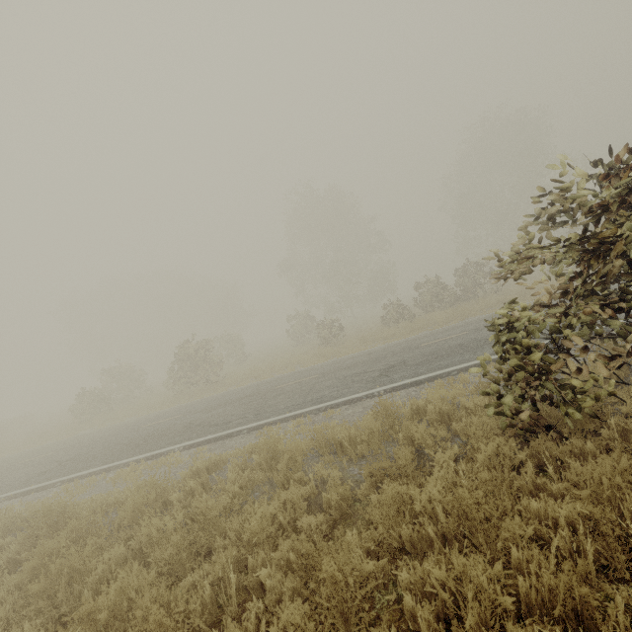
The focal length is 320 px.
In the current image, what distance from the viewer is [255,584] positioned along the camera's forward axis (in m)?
3.47

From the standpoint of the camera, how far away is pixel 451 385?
24.4 ft

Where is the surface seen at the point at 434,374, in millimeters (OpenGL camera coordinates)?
(3116, -1551, -8344)

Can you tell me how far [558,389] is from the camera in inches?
151

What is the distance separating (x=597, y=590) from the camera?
8.32 ft

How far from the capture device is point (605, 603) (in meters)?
2.40

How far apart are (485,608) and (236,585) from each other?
270 centimetres

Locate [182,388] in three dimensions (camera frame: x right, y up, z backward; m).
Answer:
(-8.50, -4.61, -20.06)

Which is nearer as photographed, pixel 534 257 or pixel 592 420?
pixel 534 257

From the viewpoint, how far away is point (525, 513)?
10.5 feet

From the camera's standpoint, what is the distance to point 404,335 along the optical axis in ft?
57.2

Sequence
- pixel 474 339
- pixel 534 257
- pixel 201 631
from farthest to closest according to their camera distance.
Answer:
pixel 474 339
pixel 534 257
pixel 201 631

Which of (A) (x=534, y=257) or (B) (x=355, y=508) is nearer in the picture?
(A) (x=534, y=257)

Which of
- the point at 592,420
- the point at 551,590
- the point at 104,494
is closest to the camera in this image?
the point at 551,590

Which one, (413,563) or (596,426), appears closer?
(413,563)

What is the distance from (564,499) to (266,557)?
3368mm

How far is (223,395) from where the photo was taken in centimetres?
1477

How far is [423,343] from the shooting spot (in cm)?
1230

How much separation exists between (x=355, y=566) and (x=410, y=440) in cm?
253

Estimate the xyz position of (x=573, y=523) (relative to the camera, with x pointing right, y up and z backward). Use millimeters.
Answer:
(2382, -1925, -2926)
